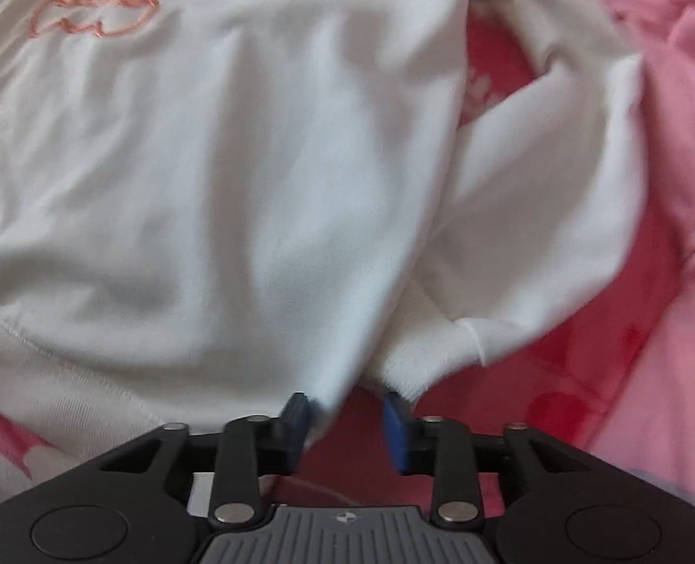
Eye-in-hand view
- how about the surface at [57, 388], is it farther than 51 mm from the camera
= Yes
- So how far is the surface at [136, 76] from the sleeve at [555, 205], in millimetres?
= 185
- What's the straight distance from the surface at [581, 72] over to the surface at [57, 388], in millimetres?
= 283
